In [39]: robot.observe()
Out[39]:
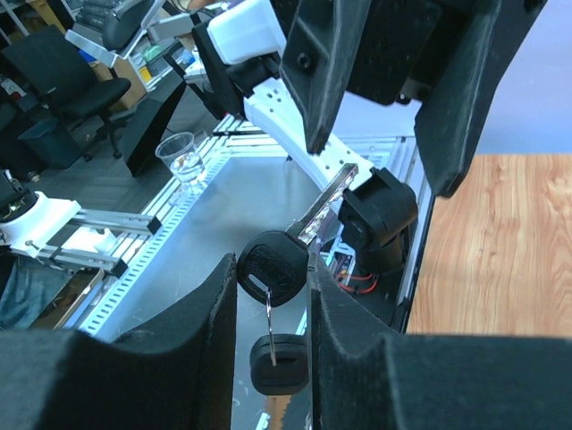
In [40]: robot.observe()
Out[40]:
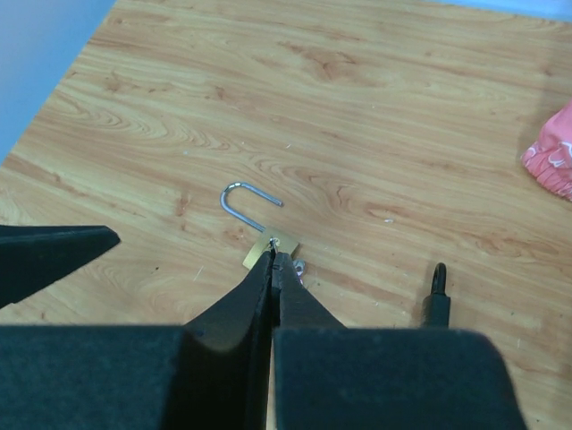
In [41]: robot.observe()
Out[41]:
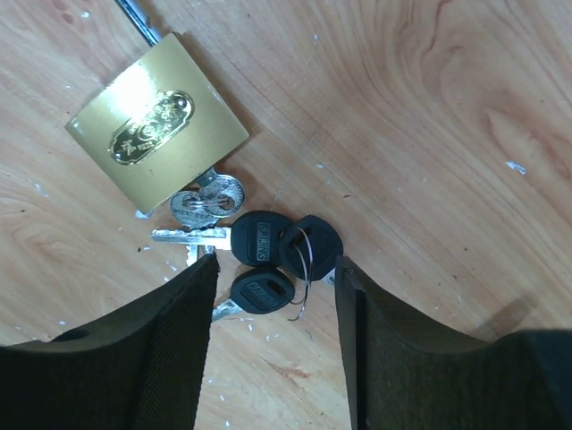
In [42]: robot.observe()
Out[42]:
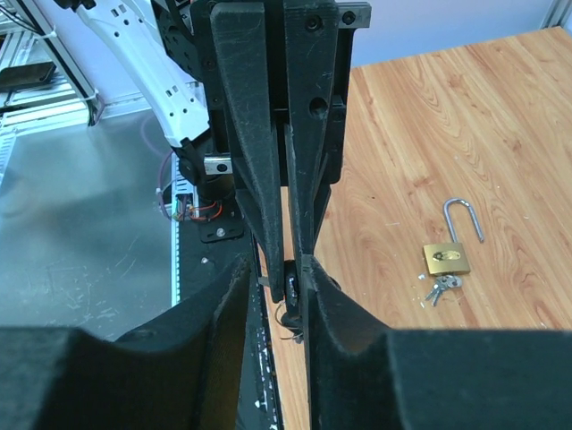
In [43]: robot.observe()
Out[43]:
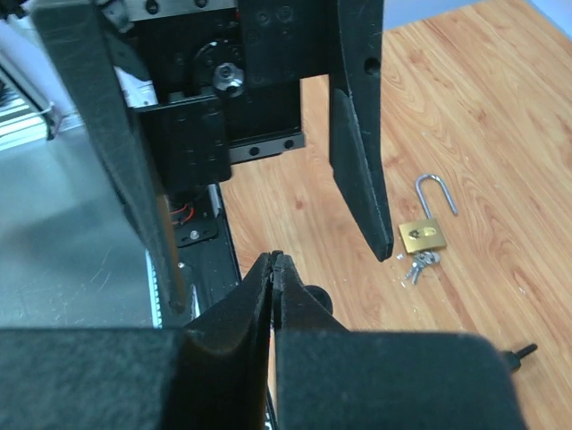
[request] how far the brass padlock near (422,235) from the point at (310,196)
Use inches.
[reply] 7.2
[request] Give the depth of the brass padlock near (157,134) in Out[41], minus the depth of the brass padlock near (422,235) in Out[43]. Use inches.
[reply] -15.6
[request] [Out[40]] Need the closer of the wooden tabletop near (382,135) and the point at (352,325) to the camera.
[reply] point at (352,325)
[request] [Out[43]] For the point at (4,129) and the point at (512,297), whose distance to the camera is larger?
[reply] point at (4,129)
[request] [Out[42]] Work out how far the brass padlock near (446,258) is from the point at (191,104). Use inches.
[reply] 16.1
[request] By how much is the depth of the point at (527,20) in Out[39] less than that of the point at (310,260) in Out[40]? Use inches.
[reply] 12.3
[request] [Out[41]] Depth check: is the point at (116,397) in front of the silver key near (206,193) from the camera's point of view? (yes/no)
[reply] Yes.
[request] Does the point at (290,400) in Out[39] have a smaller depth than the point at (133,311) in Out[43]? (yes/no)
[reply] Yes.
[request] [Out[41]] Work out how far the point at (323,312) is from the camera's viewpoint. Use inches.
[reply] 7.5
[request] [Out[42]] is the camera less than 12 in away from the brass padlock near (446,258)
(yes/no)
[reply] No.
